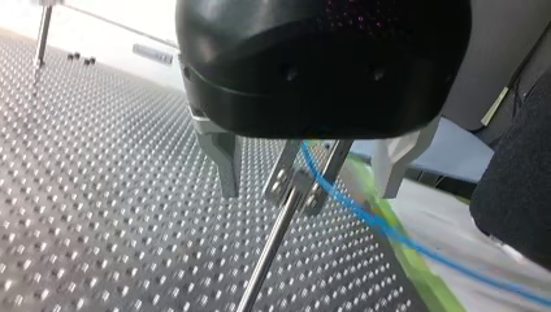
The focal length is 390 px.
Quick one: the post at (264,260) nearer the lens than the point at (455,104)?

yes

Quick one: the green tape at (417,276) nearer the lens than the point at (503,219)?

yes

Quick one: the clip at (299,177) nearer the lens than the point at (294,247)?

yes

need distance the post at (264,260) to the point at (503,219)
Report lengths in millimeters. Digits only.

723

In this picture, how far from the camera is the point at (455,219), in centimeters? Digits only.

73.6

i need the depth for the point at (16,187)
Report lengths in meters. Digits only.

0.305

